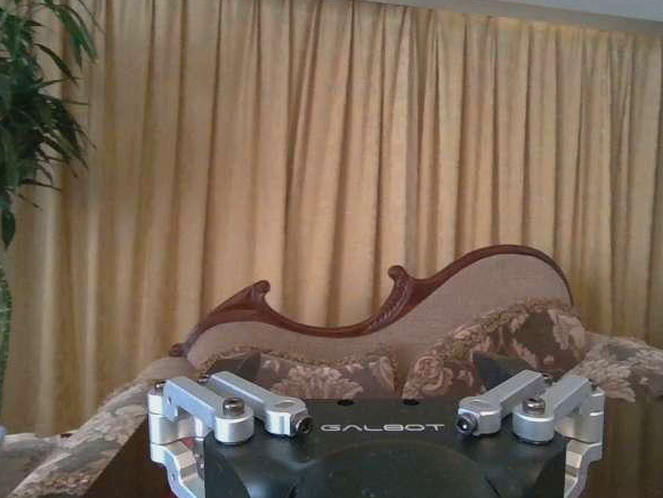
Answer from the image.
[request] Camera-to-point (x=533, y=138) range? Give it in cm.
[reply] 249 cm
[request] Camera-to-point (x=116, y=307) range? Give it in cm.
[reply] 222 cm
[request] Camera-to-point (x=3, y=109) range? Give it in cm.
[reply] 149 cm
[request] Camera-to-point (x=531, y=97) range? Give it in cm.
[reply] 250 cm
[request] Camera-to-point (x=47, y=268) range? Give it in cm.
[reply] 215 cm
